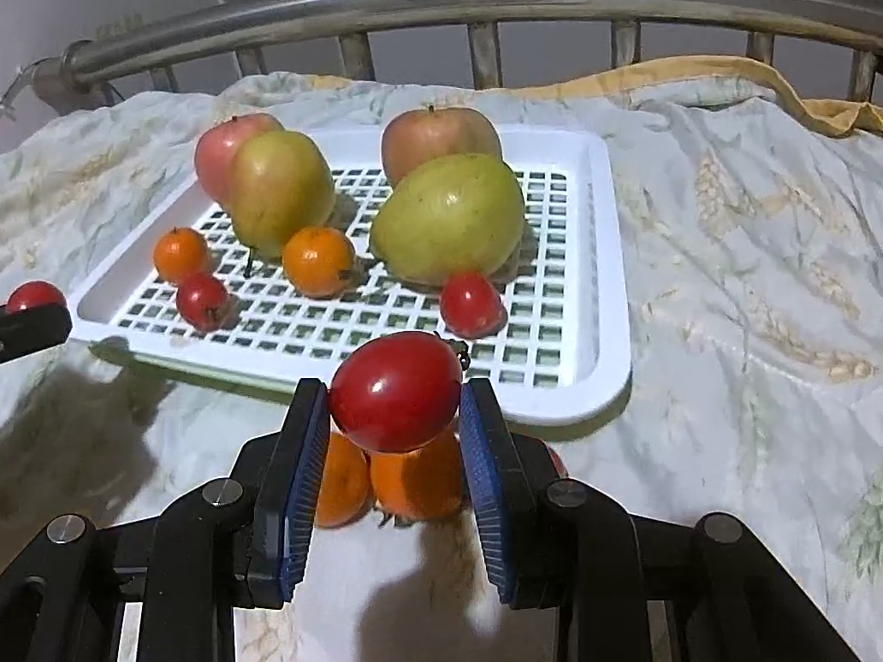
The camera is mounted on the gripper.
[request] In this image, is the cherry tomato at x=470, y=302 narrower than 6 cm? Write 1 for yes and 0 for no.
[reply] 1
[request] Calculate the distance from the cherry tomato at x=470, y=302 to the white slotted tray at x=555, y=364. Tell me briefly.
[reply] Around 5.1 cm.
